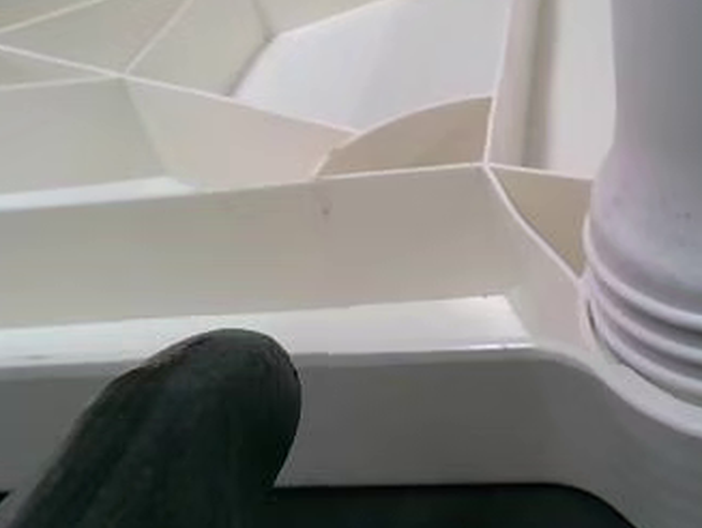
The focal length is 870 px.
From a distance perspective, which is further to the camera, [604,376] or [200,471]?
[604,376]

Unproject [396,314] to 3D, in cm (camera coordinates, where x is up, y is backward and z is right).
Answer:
(-0.8, -13.3, 0.7)

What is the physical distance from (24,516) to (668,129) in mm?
68

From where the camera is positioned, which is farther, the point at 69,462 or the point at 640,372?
the point at 640,372

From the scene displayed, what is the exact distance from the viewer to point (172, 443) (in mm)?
73

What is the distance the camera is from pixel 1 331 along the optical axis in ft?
0.52

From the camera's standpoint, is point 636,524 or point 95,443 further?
point 636,524

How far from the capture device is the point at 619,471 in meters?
0.11

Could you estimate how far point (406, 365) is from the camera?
0.12 m

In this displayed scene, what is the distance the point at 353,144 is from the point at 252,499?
3.89 inches

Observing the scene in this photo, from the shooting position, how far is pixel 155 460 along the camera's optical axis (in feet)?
0.23

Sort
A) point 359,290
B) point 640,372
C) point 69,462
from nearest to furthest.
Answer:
point 69,462
point 640,372
point 359,290

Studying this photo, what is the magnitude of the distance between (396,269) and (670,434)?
0.05 meters

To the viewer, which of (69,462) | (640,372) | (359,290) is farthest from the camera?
(359,290)

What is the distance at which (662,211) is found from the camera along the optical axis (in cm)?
9.1

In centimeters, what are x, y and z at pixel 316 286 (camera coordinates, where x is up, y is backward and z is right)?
(-0.4, -14.4, -0.5)

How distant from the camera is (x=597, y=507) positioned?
0.13 metres

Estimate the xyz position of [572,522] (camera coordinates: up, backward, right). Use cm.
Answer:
(-3.9, -12.5, 3.3)

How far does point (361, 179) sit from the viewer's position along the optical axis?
0.14 meters

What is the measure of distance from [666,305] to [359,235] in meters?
0.06

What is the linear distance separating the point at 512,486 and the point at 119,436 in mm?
79

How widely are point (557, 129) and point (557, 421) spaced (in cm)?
8.6

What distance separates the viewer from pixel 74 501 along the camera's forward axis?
65 millimetres
